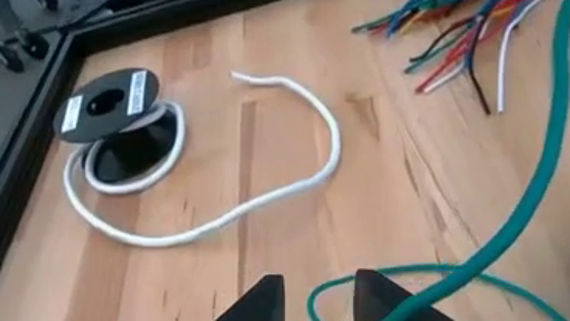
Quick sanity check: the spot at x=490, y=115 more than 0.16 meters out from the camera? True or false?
true
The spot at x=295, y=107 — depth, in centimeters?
Estimated at 30.4 centimeters.
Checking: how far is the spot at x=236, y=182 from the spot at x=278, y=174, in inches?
It's about 0.9 inches.
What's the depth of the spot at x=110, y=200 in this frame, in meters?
0.287 meters, roughly.
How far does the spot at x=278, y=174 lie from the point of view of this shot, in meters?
Roughly 0.268 meters from the viewpoint.
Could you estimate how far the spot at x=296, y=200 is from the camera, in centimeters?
About 25.0 centimeters from the camera.
